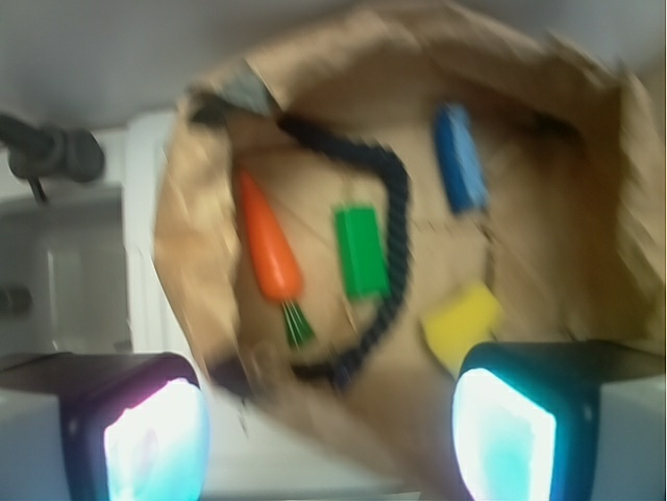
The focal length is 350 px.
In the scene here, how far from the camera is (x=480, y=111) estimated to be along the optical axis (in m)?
0.235

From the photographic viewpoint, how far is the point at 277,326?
235 millimetres

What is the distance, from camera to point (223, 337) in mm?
140

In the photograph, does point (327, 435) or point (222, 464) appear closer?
point (327, 435)

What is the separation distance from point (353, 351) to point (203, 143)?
0.157 meters

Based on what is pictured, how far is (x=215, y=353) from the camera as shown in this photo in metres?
0.139

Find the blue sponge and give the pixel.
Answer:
(459, 157)

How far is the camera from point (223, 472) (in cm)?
24.4

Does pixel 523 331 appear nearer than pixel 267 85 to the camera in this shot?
No

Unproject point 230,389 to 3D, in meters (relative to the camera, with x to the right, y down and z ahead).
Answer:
(-0.035, 0.054, 0.137)

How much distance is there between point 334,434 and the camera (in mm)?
134

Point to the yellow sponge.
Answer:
(461, 325)

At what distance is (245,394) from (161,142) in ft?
0.678

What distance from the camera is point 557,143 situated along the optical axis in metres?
0.229

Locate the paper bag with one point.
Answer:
[542,94]

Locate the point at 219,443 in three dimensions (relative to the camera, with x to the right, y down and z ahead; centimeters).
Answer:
(-7.1, 13.7, 24.5)

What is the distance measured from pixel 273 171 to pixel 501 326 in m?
0.193

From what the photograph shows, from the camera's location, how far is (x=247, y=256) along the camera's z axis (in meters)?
0.237

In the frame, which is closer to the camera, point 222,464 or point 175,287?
point 175,287

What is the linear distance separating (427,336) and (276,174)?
15.4cm
